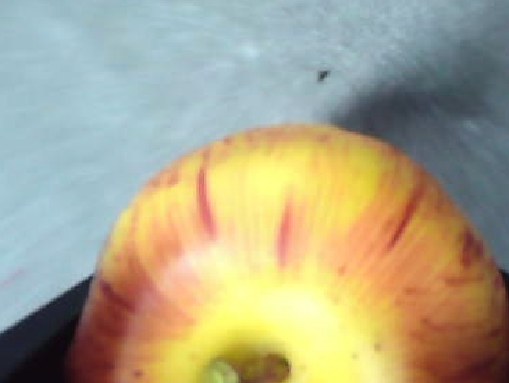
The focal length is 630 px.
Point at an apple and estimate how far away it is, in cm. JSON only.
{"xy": [296, 312], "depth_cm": 7.8}
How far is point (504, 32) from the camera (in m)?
0.162
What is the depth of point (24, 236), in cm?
18.0
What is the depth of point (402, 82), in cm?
16.6
